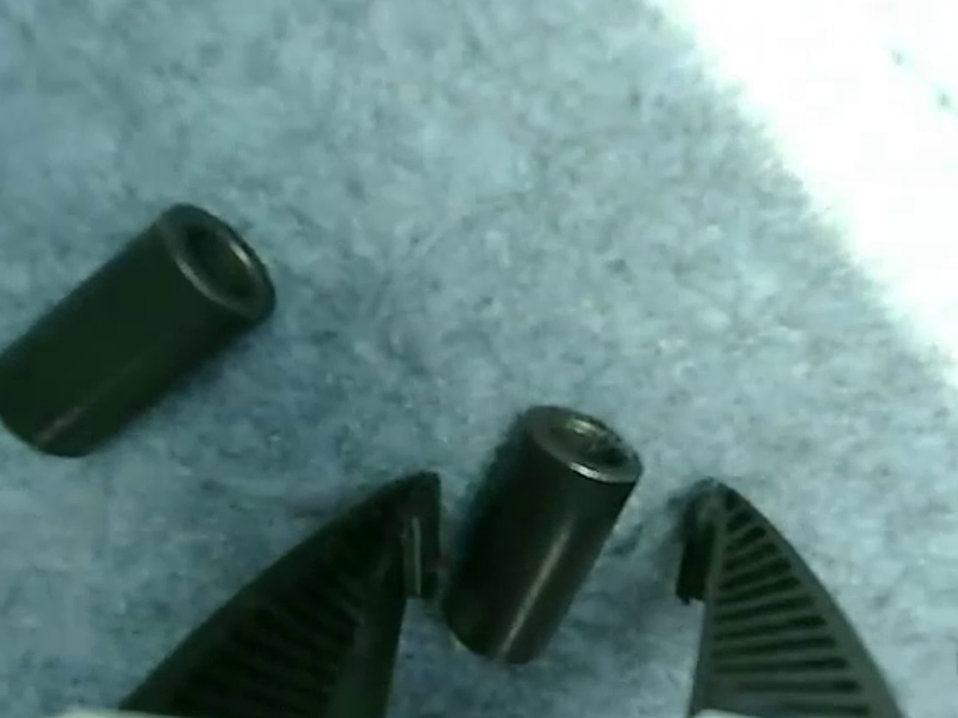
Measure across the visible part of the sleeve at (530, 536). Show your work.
True span ≈ 3.7 cm
Endpoints: (470, 648), (594, 418)
Apparent span = √((594 - 470)² + (648 - 418)²) = 261 px
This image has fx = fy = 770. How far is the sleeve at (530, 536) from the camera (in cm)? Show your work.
Distance = focal length · true span / apparent span = 770 · 3.7 / 261 = 10.9 cm
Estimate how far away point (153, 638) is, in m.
0.13
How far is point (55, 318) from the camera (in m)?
0.10
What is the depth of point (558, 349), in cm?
11.0
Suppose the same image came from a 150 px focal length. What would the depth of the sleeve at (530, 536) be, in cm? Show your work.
Distance = focal length · true span / apparent span = 150 · 3.7 / 261 = 2.1 cm
